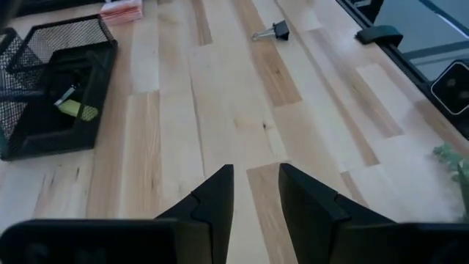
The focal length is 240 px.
**The organizer at (83, 44) - up or down from the gripper axis in the wrist image?**
Up.

**What translation of the gripper, in its own frame, lands the fingertips on the binder clip?**
Right 5.6 cm, up 8.0 cm and forward 30.0 cm.

**Along the approach direction, how far must the gripper still advance to reach the organizer at (83, 44)?**
About 31.7 cm.

**For the organizer at (83, 44), what's the left/right correction for the gripper?**
Left 26.2 cm.

